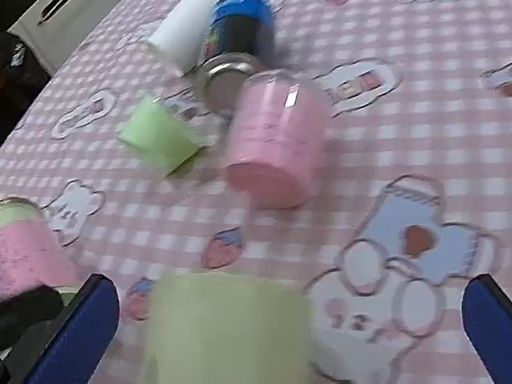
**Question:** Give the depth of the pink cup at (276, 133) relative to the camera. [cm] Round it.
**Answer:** 25

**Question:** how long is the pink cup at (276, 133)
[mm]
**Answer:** 90

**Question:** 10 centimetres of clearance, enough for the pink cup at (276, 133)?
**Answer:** yes

